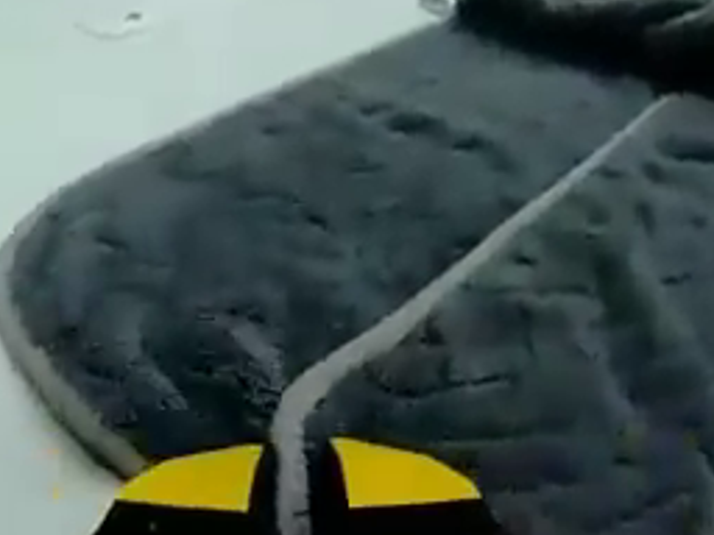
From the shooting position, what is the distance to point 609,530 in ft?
0.367

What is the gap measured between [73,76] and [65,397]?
19.6 cm

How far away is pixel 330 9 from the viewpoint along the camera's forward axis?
0.365m

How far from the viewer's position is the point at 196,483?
0.315 ft

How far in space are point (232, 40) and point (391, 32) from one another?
99 mm

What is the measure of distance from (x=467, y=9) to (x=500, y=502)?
32.9 cm

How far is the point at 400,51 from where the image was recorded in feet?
1.012

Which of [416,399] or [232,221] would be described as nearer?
[416,399]

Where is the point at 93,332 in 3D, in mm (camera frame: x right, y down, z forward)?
(-68, 19, 144)

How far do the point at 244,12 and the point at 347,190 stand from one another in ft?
0.706

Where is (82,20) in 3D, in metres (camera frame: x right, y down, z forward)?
(-0.173, -0.154, 0.322)

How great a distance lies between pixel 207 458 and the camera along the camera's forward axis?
0.105m

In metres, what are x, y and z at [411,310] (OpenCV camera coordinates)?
(0.013, 0.011, 0.146)

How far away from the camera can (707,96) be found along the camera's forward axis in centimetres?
32.1

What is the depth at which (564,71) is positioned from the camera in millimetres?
317

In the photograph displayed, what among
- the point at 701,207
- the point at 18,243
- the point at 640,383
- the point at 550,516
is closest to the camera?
the point at 550,516

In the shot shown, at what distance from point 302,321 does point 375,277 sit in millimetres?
26

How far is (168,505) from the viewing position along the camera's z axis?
0.089 metres

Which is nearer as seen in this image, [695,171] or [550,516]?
[550,516]

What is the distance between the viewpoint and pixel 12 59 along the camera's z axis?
10.67 inches

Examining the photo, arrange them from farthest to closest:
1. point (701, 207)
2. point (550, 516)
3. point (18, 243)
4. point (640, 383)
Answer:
point (701, 207) → point (18, 243) → point (640, 383) → point (550, 516)

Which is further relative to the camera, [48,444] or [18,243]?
[18,243]

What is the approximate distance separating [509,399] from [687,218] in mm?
129
